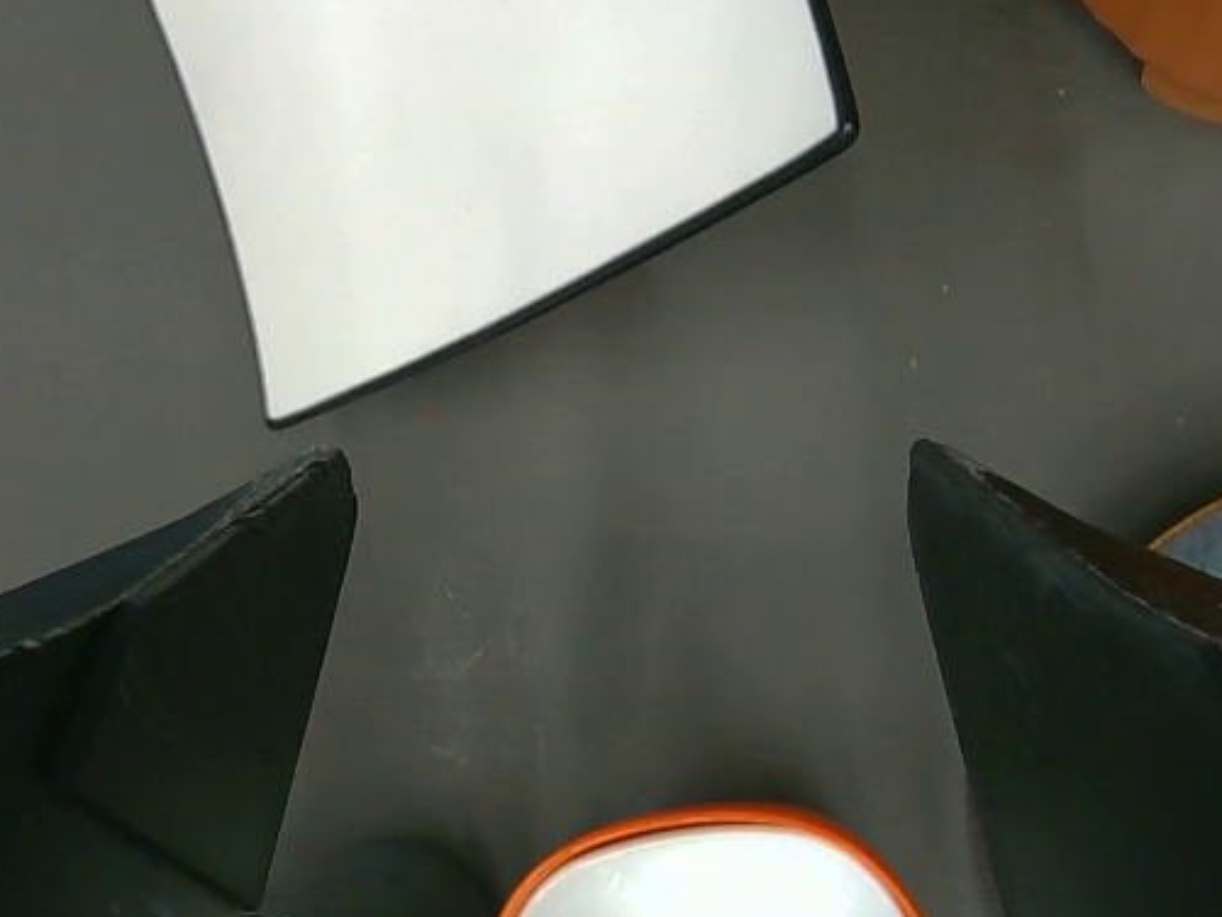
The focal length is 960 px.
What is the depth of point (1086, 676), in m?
0.090
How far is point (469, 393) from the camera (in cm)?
34.3
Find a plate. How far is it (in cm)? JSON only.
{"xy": [474, 52], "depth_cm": 24.5}
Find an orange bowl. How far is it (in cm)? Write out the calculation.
Location: (706, 884)
Edges: (535, 867), (886, 867)
Size in pixels = 886 - 535 = 351 px
Real size: about 8.4 cm
Distance = focal length * real size / size in pixels = 960 * 8.4 / 351 = 23.0 cm
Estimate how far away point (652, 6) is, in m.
0.211
